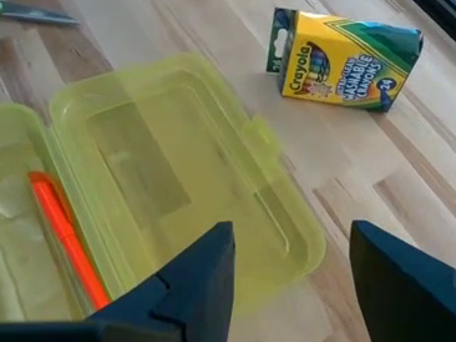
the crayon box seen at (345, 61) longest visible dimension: 12.1 cm.
